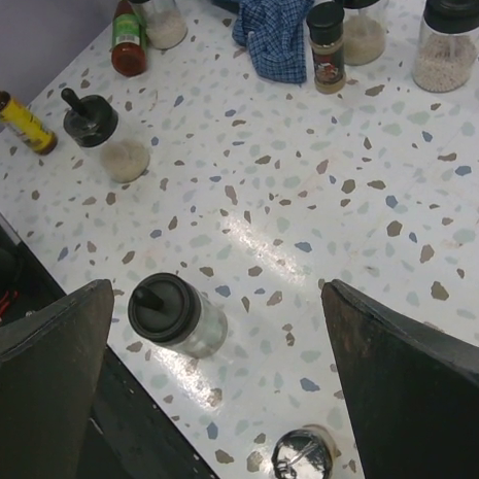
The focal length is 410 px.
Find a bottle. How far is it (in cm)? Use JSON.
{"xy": [8, 110], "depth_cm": 55.1}
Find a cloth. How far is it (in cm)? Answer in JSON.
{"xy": [269, 26], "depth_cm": 53.5}
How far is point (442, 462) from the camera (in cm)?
7.1
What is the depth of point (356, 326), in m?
0.111
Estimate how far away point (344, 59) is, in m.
0.525
